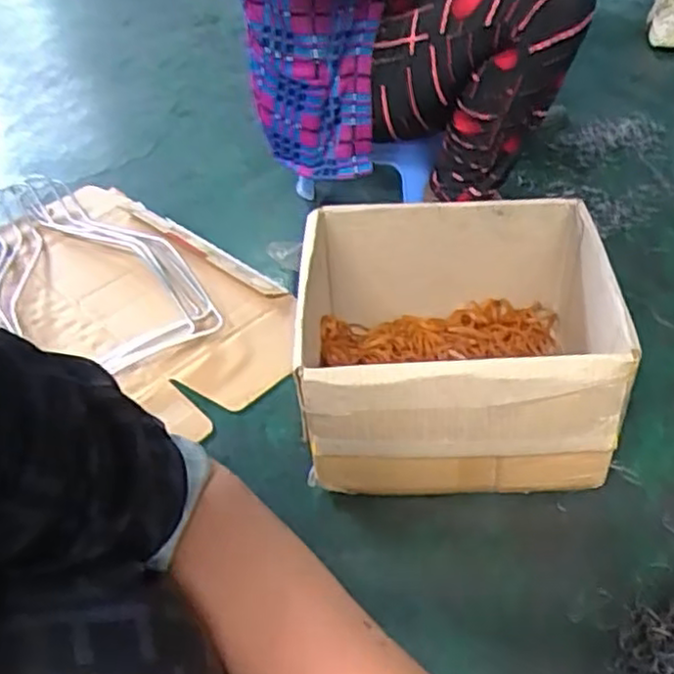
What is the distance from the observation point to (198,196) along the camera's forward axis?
49.68 inches

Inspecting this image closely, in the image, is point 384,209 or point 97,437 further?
point 384,209

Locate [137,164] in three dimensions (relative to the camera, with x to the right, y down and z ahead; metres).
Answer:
(-0.372, -0.322, 1.358)

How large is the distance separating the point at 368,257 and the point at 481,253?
138mm

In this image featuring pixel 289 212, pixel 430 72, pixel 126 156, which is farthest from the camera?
pixel 126 156

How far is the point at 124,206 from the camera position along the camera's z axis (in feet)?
3.977

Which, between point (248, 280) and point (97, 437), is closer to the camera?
point (97, 437)

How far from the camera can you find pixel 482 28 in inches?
31.47

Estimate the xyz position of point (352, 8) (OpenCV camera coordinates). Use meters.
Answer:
(0.020, -0.412, 0.900)

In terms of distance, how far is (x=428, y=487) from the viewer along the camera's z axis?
2.469ft

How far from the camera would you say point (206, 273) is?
1.058m

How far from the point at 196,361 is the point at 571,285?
49.2 cm

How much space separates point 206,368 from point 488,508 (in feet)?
1.336

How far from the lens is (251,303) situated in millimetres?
1007

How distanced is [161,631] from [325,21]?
2.720 feet

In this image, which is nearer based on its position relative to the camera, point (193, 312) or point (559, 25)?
point (559, 25)

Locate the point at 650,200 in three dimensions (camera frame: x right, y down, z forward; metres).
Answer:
(0.500, -0.219, 1.113)

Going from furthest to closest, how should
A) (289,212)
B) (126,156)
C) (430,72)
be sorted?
(126,156), (289,212), (430,72)

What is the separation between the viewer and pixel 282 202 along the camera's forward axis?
121.4 cm

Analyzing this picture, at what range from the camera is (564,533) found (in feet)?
2.370

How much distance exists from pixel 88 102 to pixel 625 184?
1.170 meters

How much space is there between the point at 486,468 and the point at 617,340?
0.596 feet

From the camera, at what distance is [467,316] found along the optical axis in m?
0.895
